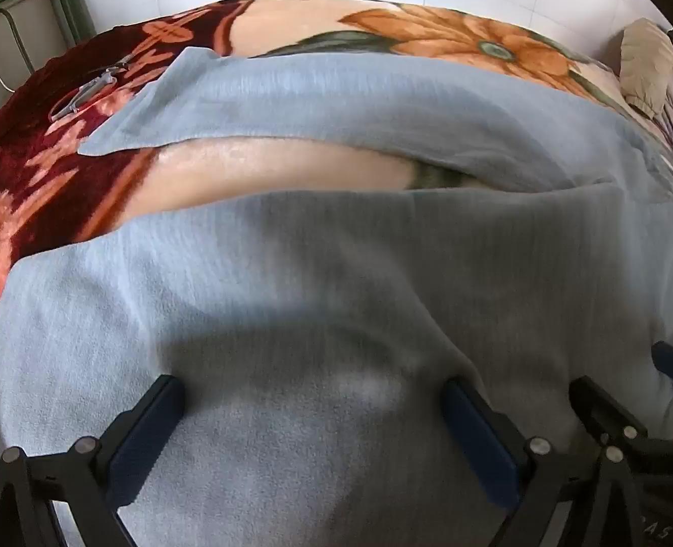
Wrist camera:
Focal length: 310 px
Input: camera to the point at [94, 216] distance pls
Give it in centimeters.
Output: Around 13.7 centimeters.
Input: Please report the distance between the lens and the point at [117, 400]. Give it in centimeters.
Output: Around 9.0 centimeters.
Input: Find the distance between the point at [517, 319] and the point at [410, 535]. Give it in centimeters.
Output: Around 9.3 centimeters.
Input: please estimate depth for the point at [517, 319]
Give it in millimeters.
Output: Around 113 millimeters.
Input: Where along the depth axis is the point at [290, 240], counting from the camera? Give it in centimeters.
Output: Around 10.8 centimeters.
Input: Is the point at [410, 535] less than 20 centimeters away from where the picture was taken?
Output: Yes.
